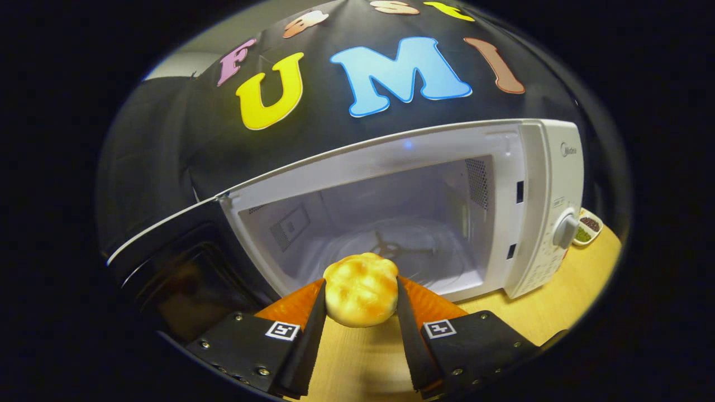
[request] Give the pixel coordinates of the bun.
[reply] (361, 290)
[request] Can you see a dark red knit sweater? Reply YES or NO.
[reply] NO
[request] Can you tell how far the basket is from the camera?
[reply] I'd need a view that shows the basket, and this one doesn't.
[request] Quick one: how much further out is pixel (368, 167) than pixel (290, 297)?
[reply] ~1.2 inches
